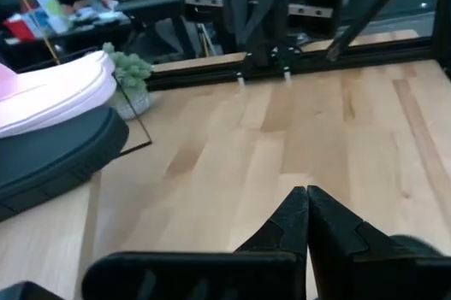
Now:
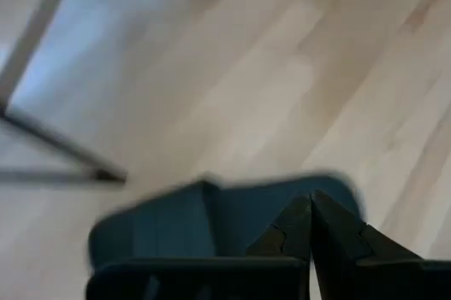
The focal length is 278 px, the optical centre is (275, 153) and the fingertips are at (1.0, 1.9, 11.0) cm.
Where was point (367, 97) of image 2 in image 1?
[360, 169]
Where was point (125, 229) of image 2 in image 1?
out of view
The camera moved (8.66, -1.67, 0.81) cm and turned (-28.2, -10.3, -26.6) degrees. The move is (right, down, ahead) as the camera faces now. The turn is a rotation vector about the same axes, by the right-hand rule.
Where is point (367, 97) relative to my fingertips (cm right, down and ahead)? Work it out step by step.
Match in image 1: (360, 169)
Lens distortion: small
With the camera's turn undone = (360, 169) rotated by (28.2, 10.3, 26.6) degrees = (440, 82)
Disparity in x = 440 - 367 = 73 px
Pixels from centre = 440 - 275 = 165 px
Depth = (focal length * move right - pixels from centre * move ahead) / disparity = (278 * 8.66 - 165 * 0.81) / 73 = (2407.48 - 133.65) / 73 = 2273.83 / 73 = 31.1 cm
Right of the camera = (x - centre x) * depth / focal length = (367 - 275) * 31.1 / 278 = 10.3 cm
Down from the camera = (y - centre y) * depth / focal length = (97 - 153) * 31.1 / 278 = -6.3 cm
Offset = (right, down, depth) - fingertips = (10.3, -6.3, 31.1) - (1.0, 1.9, 11.0) = (9.3, -8.2, 20.1) cm
Between the fingers? no
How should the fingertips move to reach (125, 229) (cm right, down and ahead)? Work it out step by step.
Match in image 1: out of view, so can't triangulate
Depth: about 22.2 cm
Right of the camera = (x - centre x) * depth / focal length = (125 - 275) * 22.2 / 278 = -12.0 cm
Down from the camera = (y - centre y) * depth / focal length = (229 - 153) * 22.2 / 278 = 6.1 cm
Offset = (right, down, depth) - fingertips = (-12.0, 6.1, 22.2) - (1.0, 1.9, 11.0) = (-13.0, 4.2, 11.2) cm
Between the fingers? no
